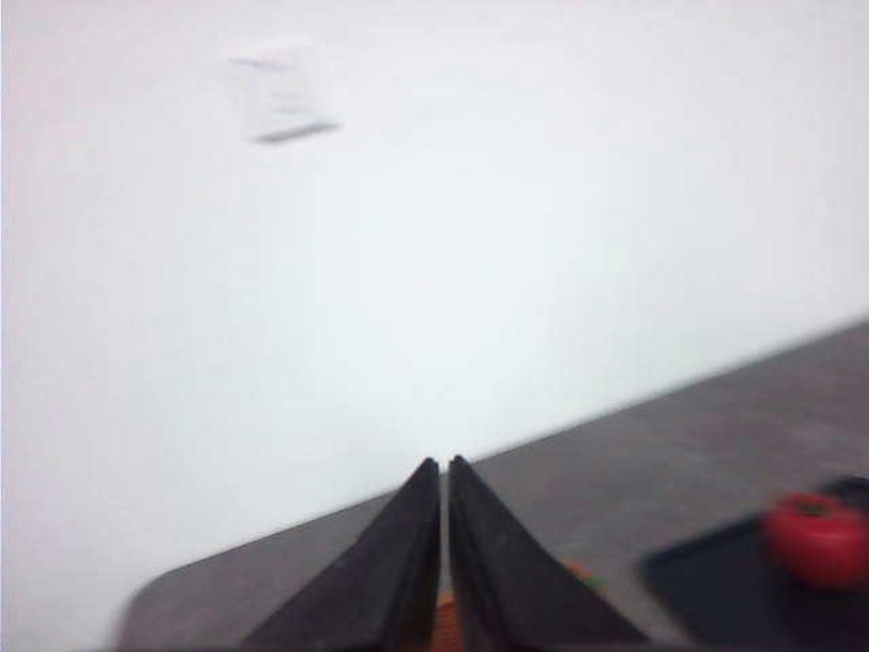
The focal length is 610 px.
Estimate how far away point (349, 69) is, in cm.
69.9
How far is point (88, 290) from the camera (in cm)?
66.9
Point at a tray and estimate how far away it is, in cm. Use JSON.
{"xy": [720, 598], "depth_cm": 54.7}
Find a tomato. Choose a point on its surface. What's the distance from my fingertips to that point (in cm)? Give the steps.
Where the fingertips would meet: pixel (449, 474), depth: about 12.3 cm
Tomato: pixel (815, 539), depth: about 51.4 cm
Ahead = object depth - fingertip depth = 51.4 - 12.3 = 39.1 cm
Right of the fingertips: about 30.6 cm
Down from the fingertips: about 14.7 cm
Straight-line distance = sqrt(ahead^2 + right^2 + down^2) = sqrt(39.1^2 + 30.6^2 + 14.7^2) = 51.8 cm
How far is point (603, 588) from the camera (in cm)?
58.8
